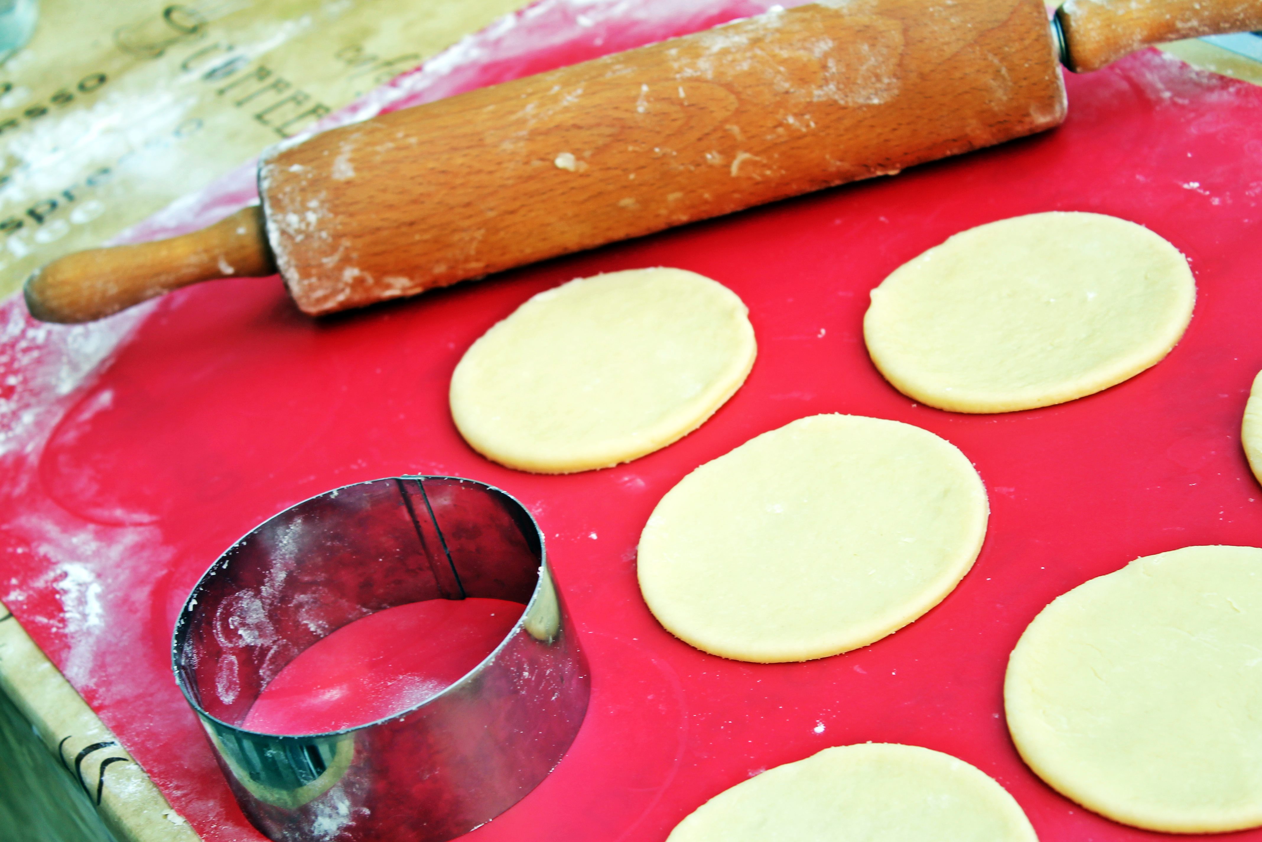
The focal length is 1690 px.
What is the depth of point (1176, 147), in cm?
52.8
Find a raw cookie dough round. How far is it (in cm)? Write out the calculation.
Position in the image: (813, 539)
Endpoints: (641, 590), (985, 489)
Span in the image = √((985 - 641)² + (590 - 489)²) = 359 px
True span ≈ 9.2 cm
Depth = focal length · true span / span in the image = 1690 · 9.2 / 359 = 43.3 cm
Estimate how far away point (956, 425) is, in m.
0.461
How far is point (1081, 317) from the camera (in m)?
0.472
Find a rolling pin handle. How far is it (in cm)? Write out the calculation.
Position in the image: (146, 270)
Endpoints: (28, 301), (265, 237)
Span in the image = √((265 - 28)² + (301 - 237)²) = 245 px
True span ≈ 7.7 cm
Depth = focal length · true span / span in the image = 1690 · 7.7 / 245 = 53.1 cm
